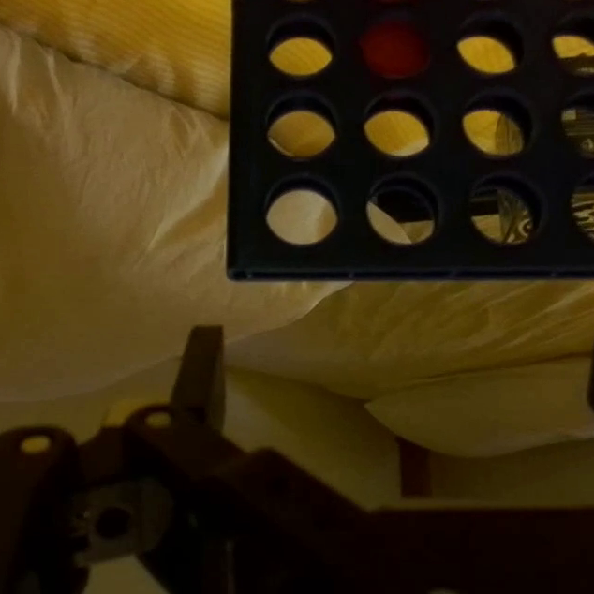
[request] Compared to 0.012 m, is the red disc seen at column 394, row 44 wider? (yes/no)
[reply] yes
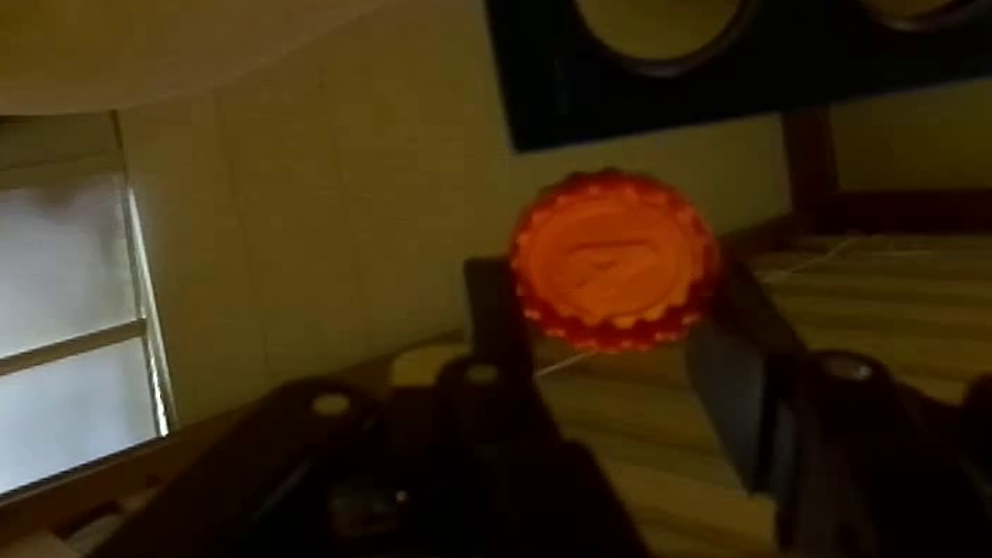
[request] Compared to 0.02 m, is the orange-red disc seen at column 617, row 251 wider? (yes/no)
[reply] yes
